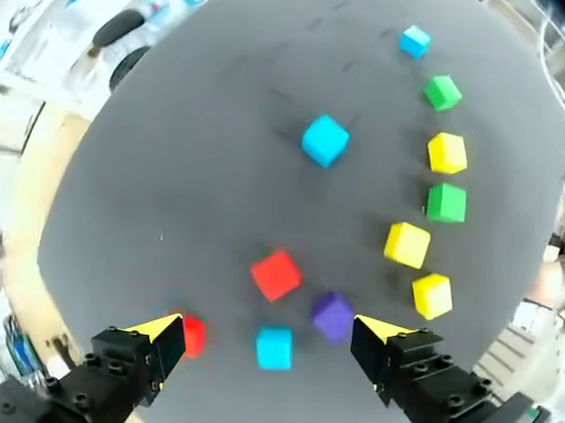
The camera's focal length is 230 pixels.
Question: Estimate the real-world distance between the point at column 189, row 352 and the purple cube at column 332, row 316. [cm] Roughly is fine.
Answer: 15 cm

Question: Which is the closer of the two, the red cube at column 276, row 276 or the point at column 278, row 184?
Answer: The red cube at column 276, row 276

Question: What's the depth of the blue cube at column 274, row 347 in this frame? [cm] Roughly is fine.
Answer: 17 cm

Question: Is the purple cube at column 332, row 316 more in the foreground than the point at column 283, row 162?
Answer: Yep

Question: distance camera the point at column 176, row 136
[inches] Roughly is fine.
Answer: 10 in

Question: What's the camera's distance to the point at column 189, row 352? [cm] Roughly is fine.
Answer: 19 cm

